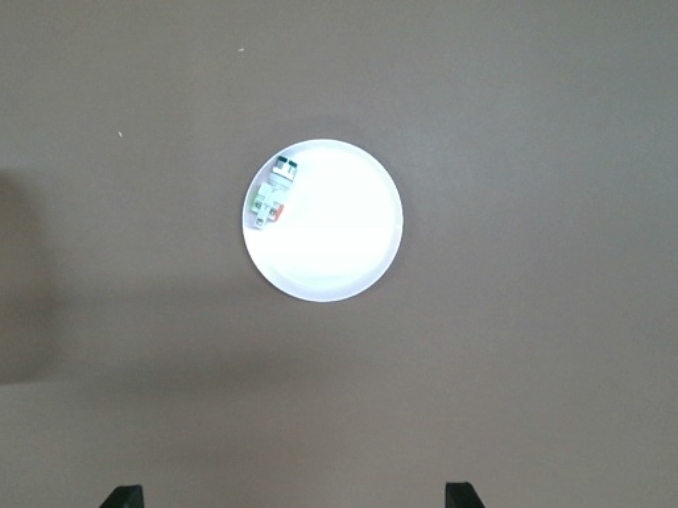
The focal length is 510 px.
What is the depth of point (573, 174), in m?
0.598
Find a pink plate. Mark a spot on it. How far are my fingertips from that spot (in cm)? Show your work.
Where the fingertips would meet: pixel (295, 494), depth ~ 16.4 cm
Pink plate: pixel (339, 240), depth ~ 60.5 cm
Ahead = object depth - fingertip depth = 60.5 - 16.4 = 44.1 cm
Right of the fingertips ~ 2.4 cm
Down from the fingertips ~ -13.9 cm
Straight-line distance = sqrt(ahead**2 + right**2 + down**2) = sqrt(44.1**2 + 2.4**2 + (-13.9)**2) = 46.3 cm
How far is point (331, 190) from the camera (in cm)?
59.5
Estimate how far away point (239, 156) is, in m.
0.588
